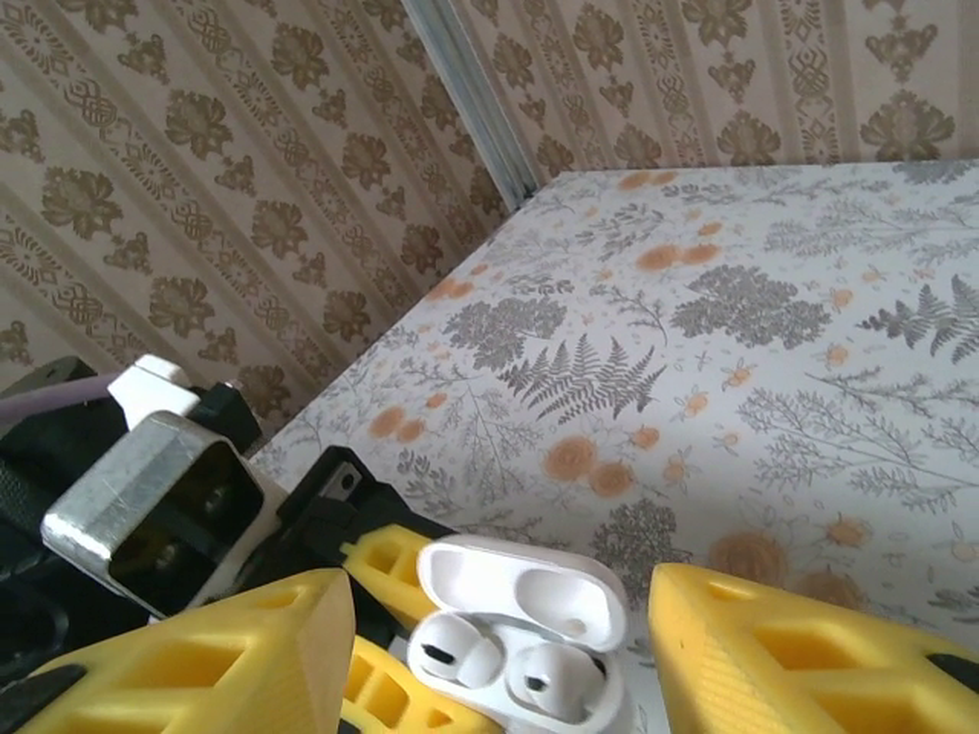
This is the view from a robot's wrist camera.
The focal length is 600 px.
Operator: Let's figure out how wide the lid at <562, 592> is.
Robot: Close to 1.9 centimetres.
